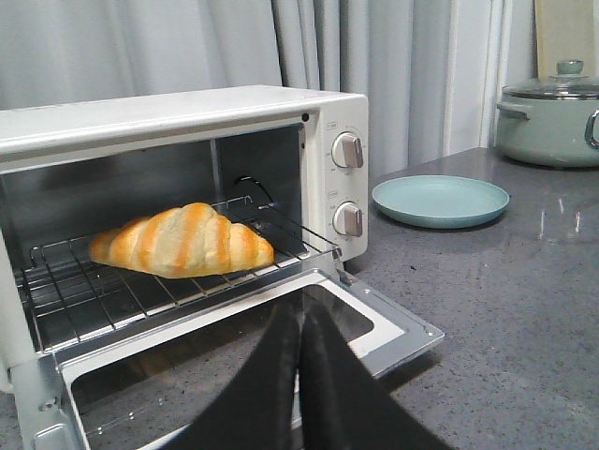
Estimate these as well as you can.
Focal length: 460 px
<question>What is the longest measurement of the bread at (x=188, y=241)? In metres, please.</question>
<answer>0.148 m</answer>
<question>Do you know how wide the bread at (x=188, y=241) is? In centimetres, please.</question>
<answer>6.0 cm</answer>
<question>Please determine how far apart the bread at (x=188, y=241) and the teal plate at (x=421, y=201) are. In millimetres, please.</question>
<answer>455 mm</answer>
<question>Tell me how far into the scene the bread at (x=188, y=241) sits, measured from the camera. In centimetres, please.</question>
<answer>37.2 cm</answer>
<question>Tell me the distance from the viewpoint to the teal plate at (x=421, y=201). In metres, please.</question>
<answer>0.728 m</answer>
